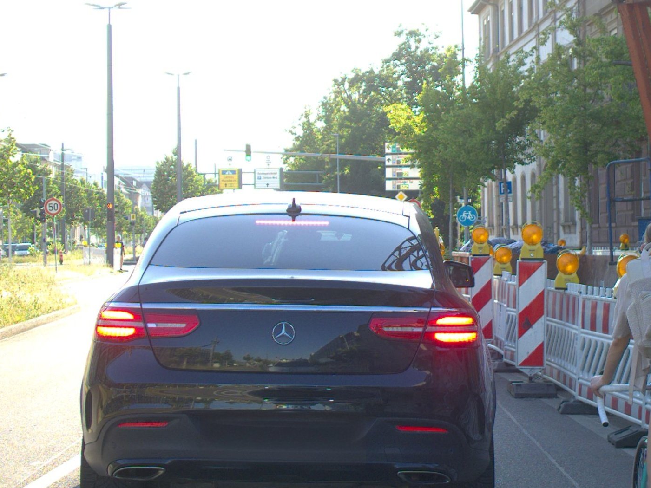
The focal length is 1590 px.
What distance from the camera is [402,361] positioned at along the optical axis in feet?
23.1

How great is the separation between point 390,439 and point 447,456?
0.26 meters

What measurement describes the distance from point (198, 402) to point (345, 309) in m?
0.78

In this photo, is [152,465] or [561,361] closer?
[152,465]

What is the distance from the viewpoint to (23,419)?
12889mm

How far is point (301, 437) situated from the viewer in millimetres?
7062

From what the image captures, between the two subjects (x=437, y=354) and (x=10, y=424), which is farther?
(x=10, y=424)

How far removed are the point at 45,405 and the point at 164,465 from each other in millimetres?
7124

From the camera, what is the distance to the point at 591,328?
13.6m

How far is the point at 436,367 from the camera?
23.1 feet

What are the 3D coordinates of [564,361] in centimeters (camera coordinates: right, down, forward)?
(230, 113, 1528)

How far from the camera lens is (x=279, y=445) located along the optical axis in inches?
273

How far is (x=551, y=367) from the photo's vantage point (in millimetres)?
15259

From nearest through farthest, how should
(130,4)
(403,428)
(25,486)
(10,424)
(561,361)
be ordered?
(403,428), (25,486), (10,424), (561,361), (130,4)

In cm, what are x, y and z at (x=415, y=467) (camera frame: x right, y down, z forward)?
(40, 99, 708)

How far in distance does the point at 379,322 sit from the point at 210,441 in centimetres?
91

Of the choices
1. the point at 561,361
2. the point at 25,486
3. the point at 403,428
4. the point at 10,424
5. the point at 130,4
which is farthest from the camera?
the point at 130,4

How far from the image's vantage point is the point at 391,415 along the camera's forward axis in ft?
23.0

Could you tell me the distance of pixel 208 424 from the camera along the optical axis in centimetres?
699

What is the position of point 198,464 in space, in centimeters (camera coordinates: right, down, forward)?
(-55, 96, 699)

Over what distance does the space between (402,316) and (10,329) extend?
670 inches

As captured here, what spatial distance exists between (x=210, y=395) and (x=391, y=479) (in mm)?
873

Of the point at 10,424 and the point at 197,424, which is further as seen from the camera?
the point at 10,424
